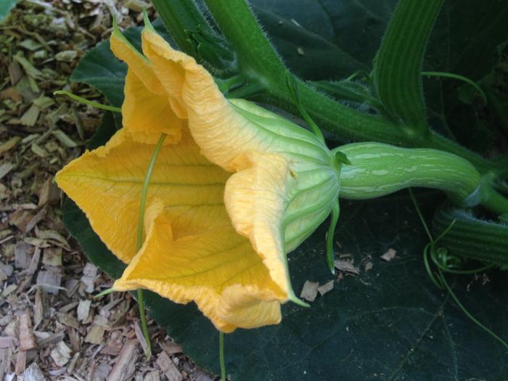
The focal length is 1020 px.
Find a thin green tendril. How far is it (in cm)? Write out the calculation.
Position in the image: (140, 240)
Edges: (146, 358), (162, 133)
Apparent size = √((162 − 146)² + (358 − 133)²) = 226 px
Actual size ≈ 10.4 cm
Distance = focal length × actual size ÷ apparent size = 1020 × 10.4 ÷ 226 = 46.9 cm
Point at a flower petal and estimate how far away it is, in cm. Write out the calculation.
Position in the image: (225, 114)
Edges: (144, 51), (328, 163)
Apparent size = √((328 − 144)² + (163 − 51)²) = 215 px
Actual size ≈ 8.9 cm
Distance = focal length × actual size ÷ apparent size = 1020 × 8.9 ÷ 215 = 42.2 cm
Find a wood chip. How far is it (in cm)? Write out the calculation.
Position in the image: (26, 332)
Edges: (24, 311), (27, 350)
Apparent size = √((27 − 24)² + (350 − 311)²) = 39 px
Actual size ≈ 2.3 cm
Distance = focal length × actual size ÷ apparent size = 1020 × 2.3 ÷ 39 = 60.2 cm
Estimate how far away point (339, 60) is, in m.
0.68
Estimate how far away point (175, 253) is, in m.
0.46
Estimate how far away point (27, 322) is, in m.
0.62
